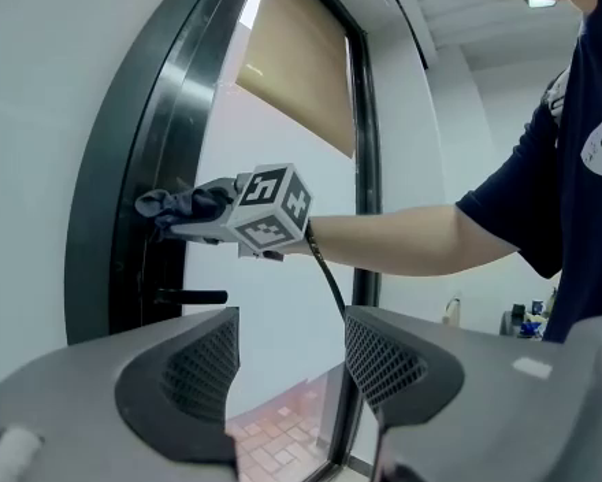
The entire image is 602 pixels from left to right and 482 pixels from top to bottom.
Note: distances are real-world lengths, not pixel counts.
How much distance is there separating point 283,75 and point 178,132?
1.291 ft

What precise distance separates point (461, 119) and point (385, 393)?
5.275ft

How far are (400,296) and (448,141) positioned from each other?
1023mm

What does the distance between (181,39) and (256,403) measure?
86.0cm

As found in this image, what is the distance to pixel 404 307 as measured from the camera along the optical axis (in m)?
0.827

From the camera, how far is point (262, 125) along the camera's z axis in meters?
0.463

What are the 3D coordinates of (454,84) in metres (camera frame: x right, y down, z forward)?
(1.091, -1.038, 1.004)

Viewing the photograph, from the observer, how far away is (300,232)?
0.230 meters

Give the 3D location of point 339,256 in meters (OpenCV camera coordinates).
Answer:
(0.054, 0.022, 0.285)

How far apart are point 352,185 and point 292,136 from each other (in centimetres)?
36.1

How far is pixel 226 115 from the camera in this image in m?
0.388

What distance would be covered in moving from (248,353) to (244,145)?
0.496m

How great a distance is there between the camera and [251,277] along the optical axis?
0.470 metres

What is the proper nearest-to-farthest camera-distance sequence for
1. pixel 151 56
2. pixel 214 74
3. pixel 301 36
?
pixel 151 56 → pixel 214 74 → pixel 301 36

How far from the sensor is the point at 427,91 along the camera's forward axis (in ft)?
2.518

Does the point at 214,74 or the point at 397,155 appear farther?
the point at 397,155

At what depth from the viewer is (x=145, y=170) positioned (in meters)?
0.253

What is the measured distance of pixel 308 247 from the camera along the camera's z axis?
28.7 centimetres

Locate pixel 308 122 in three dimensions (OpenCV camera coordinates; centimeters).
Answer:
(2.7, -37.1, 58.4)

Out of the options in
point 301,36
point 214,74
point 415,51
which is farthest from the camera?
point 415,51

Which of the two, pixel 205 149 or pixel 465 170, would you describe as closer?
pixel 205 149

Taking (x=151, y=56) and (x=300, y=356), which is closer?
(x=151, y=56)

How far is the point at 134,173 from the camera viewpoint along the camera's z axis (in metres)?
0.240
